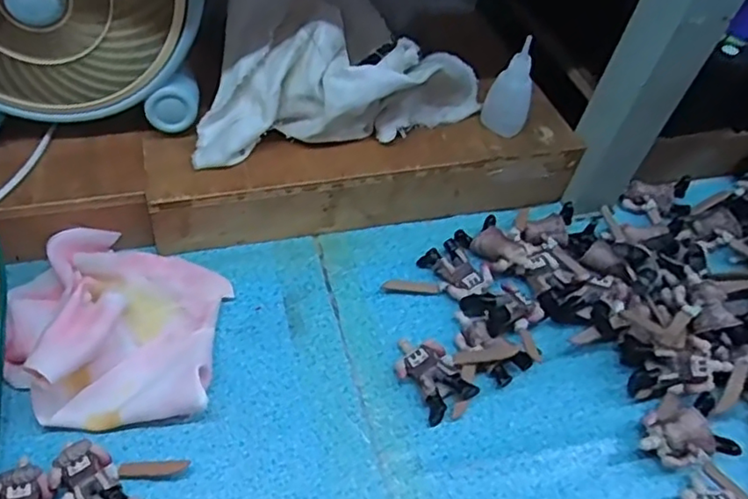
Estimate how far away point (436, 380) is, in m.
0.40
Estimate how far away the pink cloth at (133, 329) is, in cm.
41.8
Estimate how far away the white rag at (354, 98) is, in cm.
46.9
